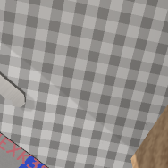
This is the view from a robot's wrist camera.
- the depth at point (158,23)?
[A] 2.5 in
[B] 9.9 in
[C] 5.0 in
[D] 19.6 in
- C
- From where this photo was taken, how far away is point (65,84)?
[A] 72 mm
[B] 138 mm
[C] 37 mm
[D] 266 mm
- B
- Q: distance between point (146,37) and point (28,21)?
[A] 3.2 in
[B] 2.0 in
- B
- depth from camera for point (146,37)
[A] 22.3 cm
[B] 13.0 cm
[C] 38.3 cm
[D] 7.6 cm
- B
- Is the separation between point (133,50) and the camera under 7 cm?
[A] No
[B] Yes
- A
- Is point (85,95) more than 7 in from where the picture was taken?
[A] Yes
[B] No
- B
